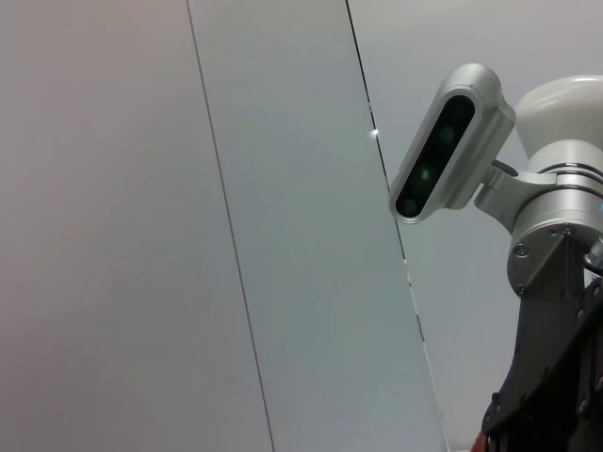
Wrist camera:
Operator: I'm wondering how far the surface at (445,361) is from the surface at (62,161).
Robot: About 26.1 in apart.
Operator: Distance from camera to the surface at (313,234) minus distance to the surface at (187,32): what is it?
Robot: Just about 4.2 in.
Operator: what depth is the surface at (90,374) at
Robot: 17.3 in, roughly.
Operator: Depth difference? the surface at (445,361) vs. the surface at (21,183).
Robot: The surface at (445,361) is 18.7 in farther back.
